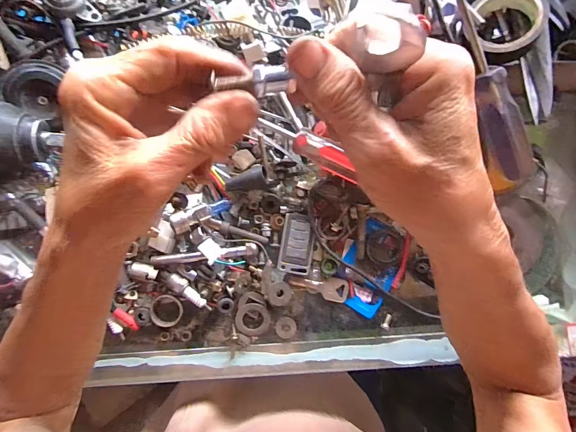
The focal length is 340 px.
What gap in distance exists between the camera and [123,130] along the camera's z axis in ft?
0.498

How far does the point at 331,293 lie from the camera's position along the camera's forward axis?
13.29 inches

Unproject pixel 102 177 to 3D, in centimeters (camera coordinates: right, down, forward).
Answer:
(-8.2, -1.7, 14.7)

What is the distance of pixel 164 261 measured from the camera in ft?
1.035

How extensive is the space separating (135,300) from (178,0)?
305mm

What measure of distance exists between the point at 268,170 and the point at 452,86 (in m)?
0.213

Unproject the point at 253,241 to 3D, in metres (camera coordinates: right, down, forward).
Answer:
(-0.034, 0.025, 0.332)

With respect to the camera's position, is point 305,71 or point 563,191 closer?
point 305,71

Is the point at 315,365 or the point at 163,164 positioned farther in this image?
the point at 315,365

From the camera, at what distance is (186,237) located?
1.065 ft

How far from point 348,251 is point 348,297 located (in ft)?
0.148

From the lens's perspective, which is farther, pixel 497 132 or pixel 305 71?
pixel 497 132

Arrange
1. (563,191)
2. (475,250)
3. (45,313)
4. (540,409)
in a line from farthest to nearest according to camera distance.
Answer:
(563,191), (540,409), (45,313), (475,250)

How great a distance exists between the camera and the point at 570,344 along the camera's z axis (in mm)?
355

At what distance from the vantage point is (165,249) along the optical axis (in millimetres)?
322

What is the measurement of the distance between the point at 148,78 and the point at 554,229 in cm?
38.5

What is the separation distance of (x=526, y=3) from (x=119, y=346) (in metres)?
0.464

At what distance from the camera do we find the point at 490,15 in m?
0.310

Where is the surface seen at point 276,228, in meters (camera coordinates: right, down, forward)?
(-0.013, 0.012, 0.337)

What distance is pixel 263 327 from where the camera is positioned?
0.337 m

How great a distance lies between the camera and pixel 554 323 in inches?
14.09

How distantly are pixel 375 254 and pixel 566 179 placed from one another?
0.666ft

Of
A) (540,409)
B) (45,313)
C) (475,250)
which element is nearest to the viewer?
(475,250)
